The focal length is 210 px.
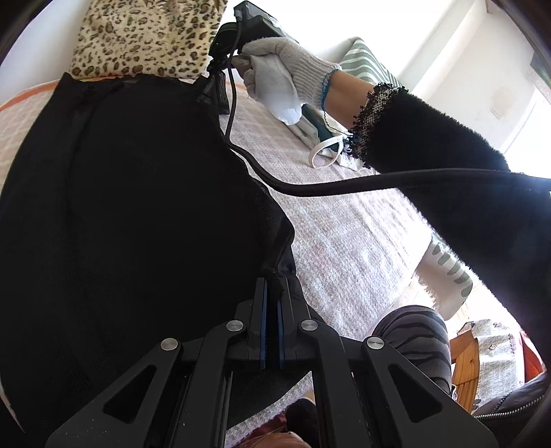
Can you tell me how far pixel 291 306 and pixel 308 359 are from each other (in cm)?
2.9

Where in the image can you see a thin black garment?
[131,192]

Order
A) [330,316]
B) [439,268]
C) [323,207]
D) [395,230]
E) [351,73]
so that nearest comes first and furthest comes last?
[330,316]
[323,207]
[395,230]
[439,268]
[351,73]

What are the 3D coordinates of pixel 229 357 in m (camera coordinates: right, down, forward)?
(-0.014, 0.044, 0.062)

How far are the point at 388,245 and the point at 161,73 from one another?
535mm

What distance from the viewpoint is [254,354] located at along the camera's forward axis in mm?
63

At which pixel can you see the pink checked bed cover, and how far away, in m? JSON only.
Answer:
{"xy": [344, 248], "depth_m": 0.215}

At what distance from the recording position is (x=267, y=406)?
93mm

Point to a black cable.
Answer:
(344, 186)

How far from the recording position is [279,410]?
3.80 inches

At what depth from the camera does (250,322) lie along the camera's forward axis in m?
0.078

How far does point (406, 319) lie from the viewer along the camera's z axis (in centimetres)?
17.1

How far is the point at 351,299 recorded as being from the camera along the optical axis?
0.579 ft

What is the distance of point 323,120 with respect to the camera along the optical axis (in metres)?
0.326

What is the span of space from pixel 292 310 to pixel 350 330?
0.103 m

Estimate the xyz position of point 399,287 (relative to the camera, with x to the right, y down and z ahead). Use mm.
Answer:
(161, 73, 225)

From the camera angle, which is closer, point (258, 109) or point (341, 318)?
point (341, 318)

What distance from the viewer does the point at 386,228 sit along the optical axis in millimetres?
298

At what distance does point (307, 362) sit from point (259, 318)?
1.04 inches

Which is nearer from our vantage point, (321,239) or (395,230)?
(321,239)
